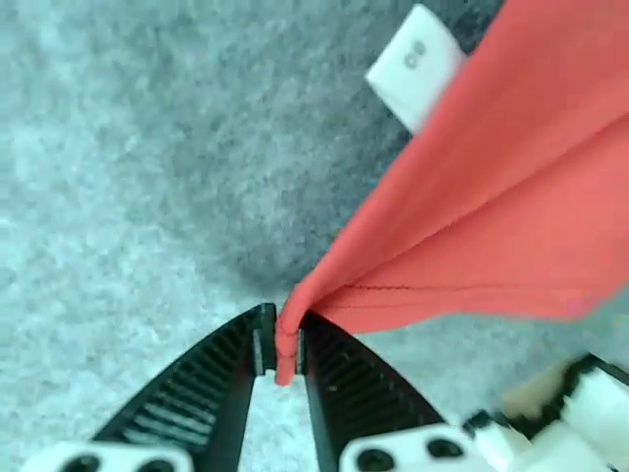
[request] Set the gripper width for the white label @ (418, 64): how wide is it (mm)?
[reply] 16 millimeters
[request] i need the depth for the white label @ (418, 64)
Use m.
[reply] 0.097 meters
